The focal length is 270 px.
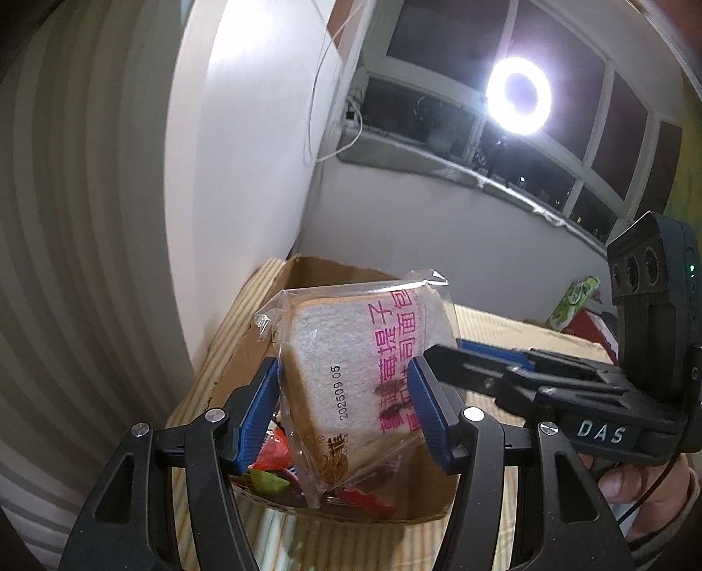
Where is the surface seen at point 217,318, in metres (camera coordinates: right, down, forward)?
(-0.137, 0.028, 0.268)

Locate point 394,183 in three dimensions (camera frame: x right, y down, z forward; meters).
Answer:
(0.135, -0.302, 0.701)

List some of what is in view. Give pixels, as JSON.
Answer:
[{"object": "ring light", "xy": [519, 101]}]

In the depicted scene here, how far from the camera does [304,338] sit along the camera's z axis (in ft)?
0.332

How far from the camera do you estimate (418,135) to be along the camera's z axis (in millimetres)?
1231

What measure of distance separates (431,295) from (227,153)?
189mm

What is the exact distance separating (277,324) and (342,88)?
2.586ft

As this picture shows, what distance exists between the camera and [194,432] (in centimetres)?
6.3

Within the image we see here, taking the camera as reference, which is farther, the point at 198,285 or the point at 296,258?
the point at 296,258

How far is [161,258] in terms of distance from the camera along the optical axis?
132mm

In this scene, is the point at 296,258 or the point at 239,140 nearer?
the point at 239,140

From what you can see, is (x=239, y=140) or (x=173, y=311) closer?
(x=173, y=311)

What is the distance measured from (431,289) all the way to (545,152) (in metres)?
1.759

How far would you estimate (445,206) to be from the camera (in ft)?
2.381

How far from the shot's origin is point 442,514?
11.6 centimetres

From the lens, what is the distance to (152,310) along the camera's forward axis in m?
0.159

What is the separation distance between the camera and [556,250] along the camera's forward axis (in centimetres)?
75.8

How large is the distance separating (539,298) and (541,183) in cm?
93.3
